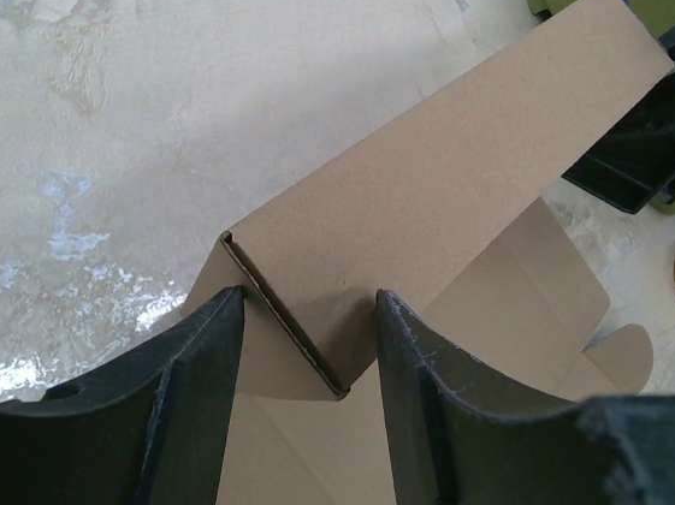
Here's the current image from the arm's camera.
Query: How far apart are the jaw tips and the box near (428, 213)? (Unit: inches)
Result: 2.1 in
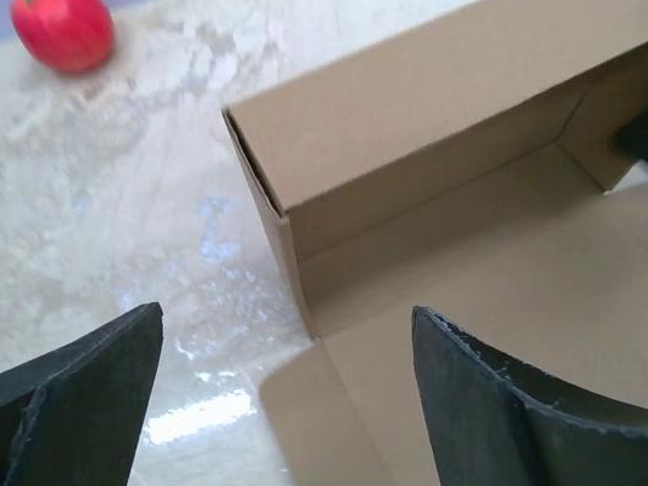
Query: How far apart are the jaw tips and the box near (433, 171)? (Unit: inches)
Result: 8.0 in
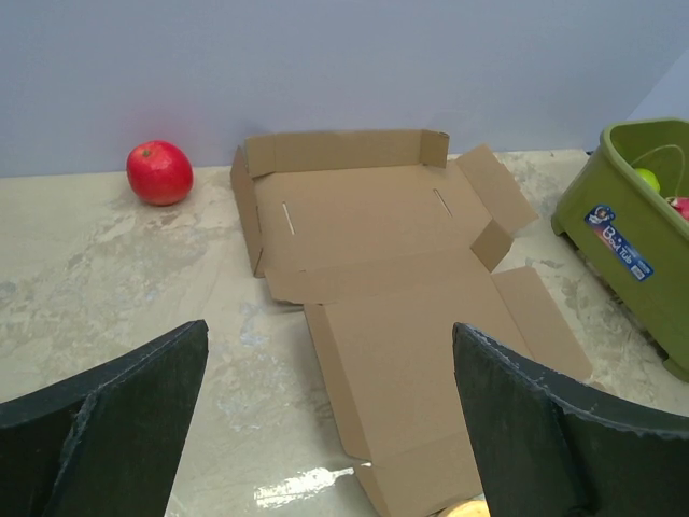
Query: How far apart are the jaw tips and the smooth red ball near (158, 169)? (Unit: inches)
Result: 17.3 in
